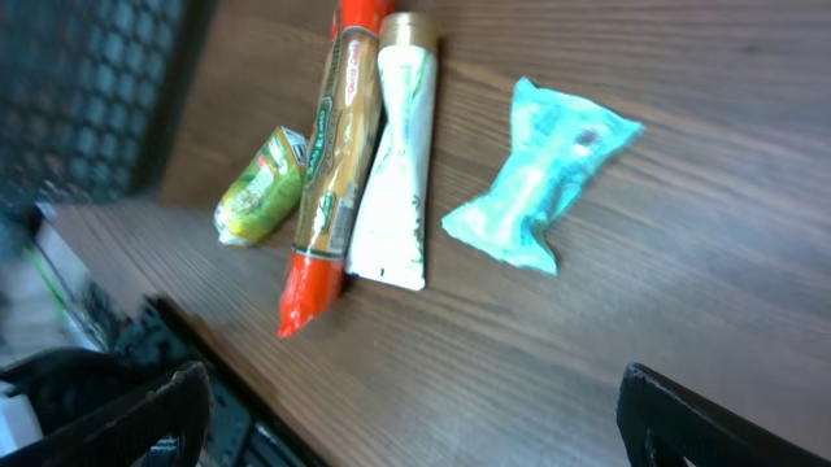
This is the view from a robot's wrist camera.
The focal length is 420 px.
Going by the hand-eye camera, the hand must shift toward the teal packet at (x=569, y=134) up.
Measured left/right from the fingertips, the teal packet sits 99 millimeters to the right.
Right now, the small barcode at (x=342, y=227) is 250 millimeters from the gripper tips.
The forward offset of the teal packet from the gripper's fingertips along the approach axis is 200 millimeters.
